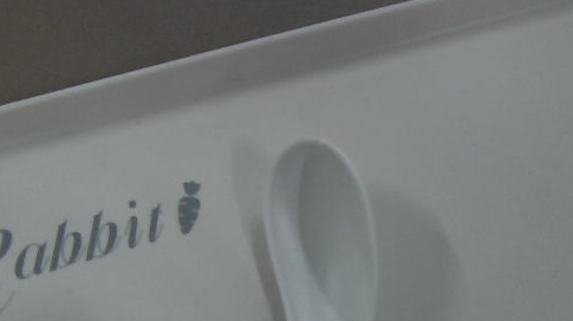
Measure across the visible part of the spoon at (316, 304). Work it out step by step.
True size ~ 2.8 cm
Opposite edges: (283, 308), (376, 297)
Size in the image = sqrt((376 - 283)**2 + (308 - 297)**2) = 94 px
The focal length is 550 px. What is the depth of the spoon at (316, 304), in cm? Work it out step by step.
Distance from the camera = focal length * true size / size in the image = 550 * 2.8 / 94 = 16.4 cm
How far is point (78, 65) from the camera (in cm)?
19.1
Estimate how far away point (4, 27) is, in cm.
19.4
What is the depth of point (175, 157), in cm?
18.1
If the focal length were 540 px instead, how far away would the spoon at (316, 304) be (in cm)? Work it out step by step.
Distance from the camera = focal length * true size / size in the image = 540 * 2.8 / 94 = 16.1 cm
